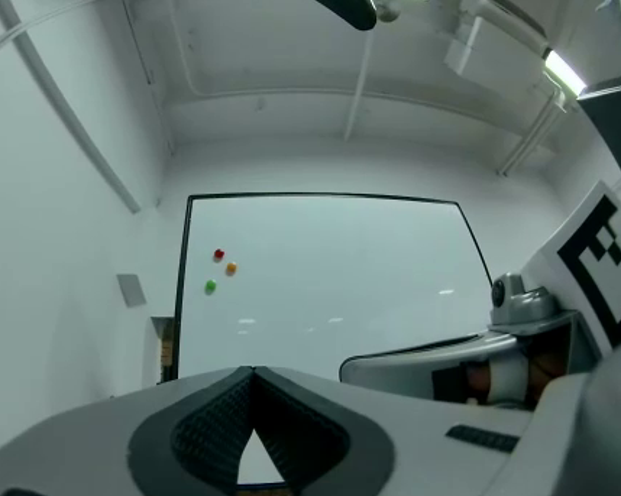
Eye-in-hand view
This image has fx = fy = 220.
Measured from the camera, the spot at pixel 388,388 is 10.2 cm away.
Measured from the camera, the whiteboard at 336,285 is 65.8 cm away.
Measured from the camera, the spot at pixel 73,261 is 60.5 cm away.
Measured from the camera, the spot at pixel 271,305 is 58.0 cm away.
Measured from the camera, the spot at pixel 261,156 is 184.8 cm away.
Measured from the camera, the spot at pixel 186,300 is 52.2 cm away.
